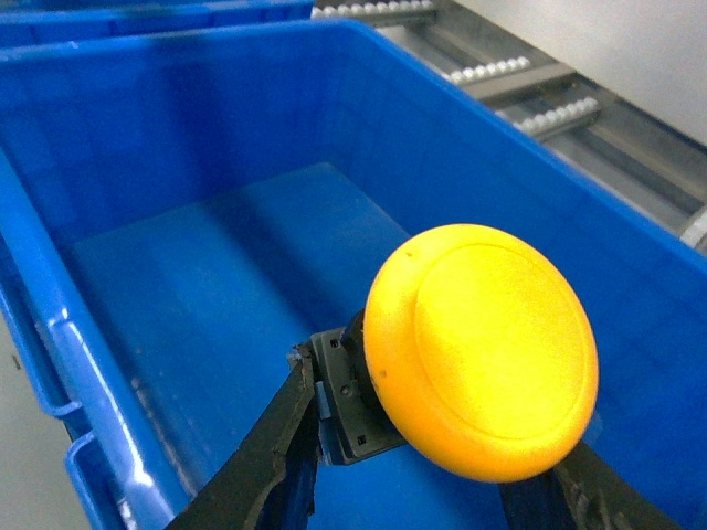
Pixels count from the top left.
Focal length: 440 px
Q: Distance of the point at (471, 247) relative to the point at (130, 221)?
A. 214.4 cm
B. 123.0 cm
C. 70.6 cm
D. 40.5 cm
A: D
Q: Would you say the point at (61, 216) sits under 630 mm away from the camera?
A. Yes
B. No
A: A
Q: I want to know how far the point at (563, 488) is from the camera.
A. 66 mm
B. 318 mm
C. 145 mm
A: A
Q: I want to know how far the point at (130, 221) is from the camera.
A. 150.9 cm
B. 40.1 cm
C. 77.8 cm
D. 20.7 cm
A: B
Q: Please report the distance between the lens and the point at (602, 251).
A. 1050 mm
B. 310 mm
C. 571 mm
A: B
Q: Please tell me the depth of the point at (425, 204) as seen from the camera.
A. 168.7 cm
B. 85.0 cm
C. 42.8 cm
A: C
